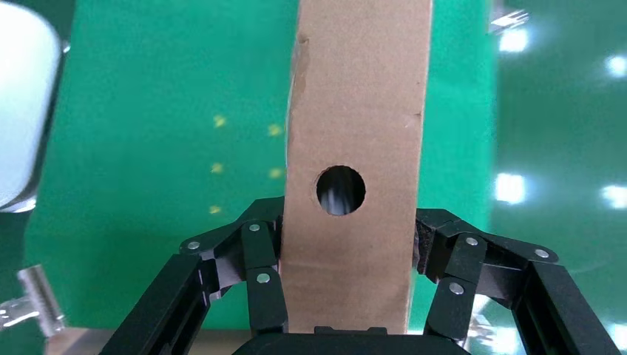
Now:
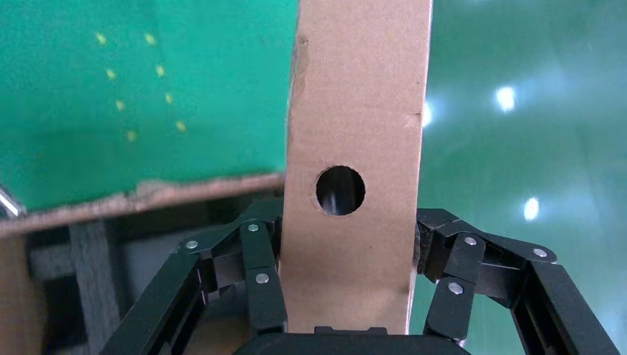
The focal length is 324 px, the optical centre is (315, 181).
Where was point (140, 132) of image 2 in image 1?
hidden
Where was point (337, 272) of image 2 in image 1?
moved
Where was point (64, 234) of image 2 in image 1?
out of view
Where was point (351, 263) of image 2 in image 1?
moved
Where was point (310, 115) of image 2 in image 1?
moved
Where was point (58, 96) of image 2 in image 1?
[151, 191]
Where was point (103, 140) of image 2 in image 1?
hidden
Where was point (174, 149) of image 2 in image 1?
hidden
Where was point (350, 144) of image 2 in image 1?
moved
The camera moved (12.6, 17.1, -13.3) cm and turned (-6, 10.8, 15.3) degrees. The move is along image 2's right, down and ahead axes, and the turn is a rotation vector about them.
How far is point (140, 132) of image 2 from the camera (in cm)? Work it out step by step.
In image 1: hidden, so can't triangulate
Depth ~ 53.9 cm
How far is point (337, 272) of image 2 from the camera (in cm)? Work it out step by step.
In image 1: it moved, so can't triangulate
Depth ~ 11.4 cm
